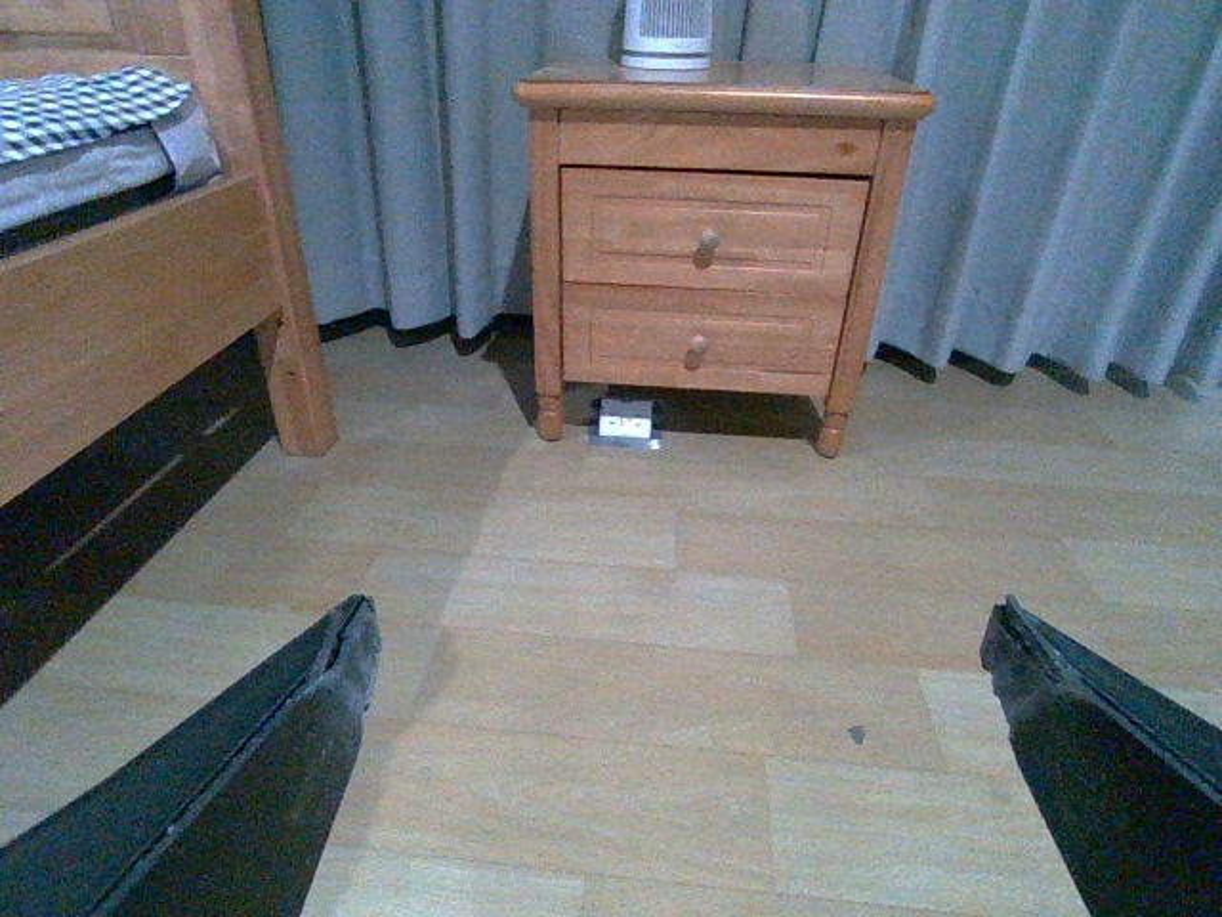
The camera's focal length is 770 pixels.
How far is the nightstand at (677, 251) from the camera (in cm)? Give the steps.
True span: about 43.1 cm
Edge pixels: (533, 243), (884, 264)
Span in the image = sqrt((884 - 533)^2 + (264 - 243)^2) = 352 px
Distance from the camera = focal length * true span / span in the image = 770 * 43.1 / 352 = 94.3 cm
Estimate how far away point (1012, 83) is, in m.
1.050
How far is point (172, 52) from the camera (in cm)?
80.0
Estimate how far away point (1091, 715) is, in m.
0.081
